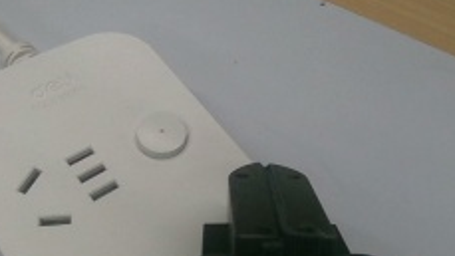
Question: Would a ruler show the round switch button seen at (161, 135) as wider than 3.1 cm? (Y/N)
Answer: N

